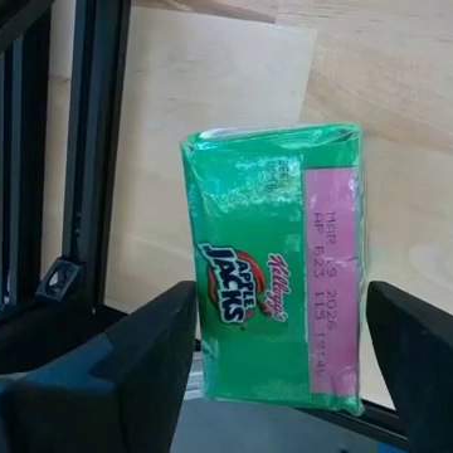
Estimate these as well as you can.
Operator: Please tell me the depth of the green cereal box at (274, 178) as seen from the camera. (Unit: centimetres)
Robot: 9.6 cm
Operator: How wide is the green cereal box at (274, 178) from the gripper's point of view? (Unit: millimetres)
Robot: 42 mm
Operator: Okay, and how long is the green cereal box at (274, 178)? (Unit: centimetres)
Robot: 7.1 cm
